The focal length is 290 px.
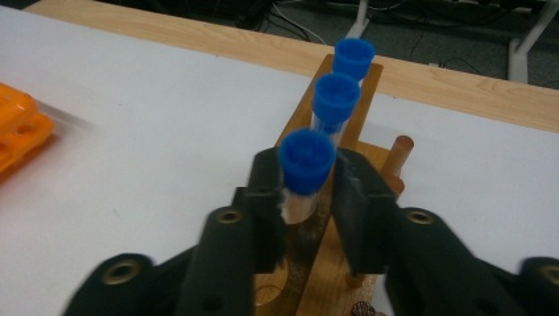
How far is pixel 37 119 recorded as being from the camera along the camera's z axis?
234 millimetres

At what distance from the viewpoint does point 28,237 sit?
20.0 cm

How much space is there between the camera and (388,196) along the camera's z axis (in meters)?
0.070

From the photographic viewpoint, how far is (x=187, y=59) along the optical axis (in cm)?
32.8

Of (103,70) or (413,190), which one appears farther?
(103,70)

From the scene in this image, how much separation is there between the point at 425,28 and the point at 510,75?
510 mm

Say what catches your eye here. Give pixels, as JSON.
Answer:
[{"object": "wooden rack", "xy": [364, 99]}]

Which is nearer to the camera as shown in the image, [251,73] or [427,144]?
[427,144]

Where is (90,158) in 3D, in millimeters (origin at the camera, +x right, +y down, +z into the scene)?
(-161, 1, 243)

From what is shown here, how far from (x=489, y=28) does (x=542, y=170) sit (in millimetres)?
1738

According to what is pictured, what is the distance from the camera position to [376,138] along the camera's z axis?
24.6cm

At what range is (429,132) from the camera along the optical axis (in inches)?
9.79

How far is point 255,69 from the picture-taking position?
1.026 feet

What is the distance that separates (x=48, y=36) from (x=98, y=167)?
266 mm

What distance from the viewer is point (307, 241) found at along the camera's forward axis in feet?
0.310

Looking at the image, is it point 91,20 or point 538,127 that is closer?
point 538,127

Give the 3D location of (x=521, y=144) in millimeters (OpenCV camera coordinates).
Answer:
(202, -11, 237)

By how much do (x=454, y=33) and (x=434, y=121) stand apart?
1.596 meters
